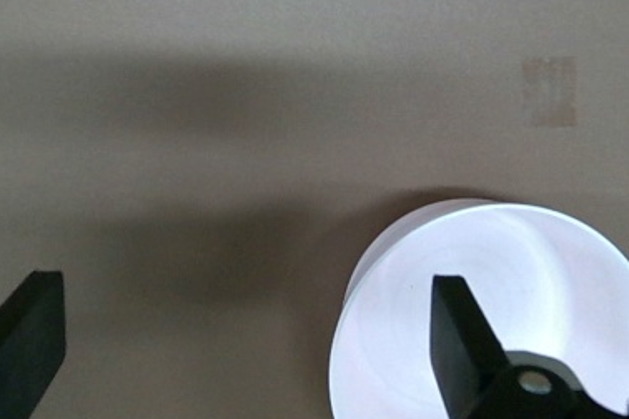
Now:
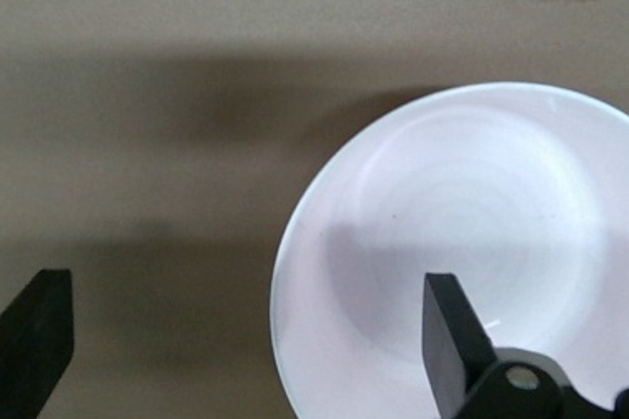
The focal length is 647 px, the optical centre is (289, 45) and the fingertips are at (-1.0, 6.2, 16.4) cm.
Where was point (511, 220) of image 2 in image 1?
[499, 291]
